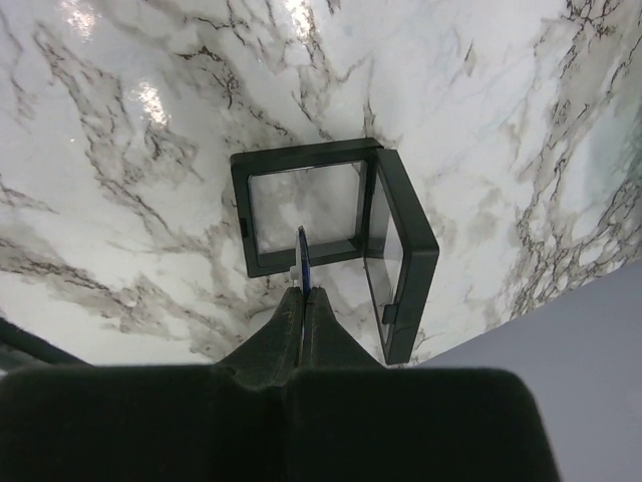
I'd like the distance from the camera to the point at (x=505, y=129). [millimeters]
The point at (x=505, y=129) sits 205 millimeters from the camera.

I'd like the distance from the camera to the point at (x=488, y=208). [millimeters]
The point at (x=488, y=208) sits 243 millimeters from the camera.

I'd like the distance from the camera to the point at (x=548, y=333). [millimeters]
The point at (x=548, y=333) sits 373 millimeters from the camera.

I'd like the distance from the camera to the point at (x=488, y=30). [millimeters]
The point at (x=488, y=30) sits 168 millimeters from the camera.

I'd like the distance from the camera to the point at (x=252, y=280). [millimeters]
The point at (x=252, y=280) sits 228 millimeters from the camera.

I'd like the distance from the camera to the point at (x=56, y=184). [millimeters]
The point at (x=56, y=184) sits 160 millimeters from the camera.

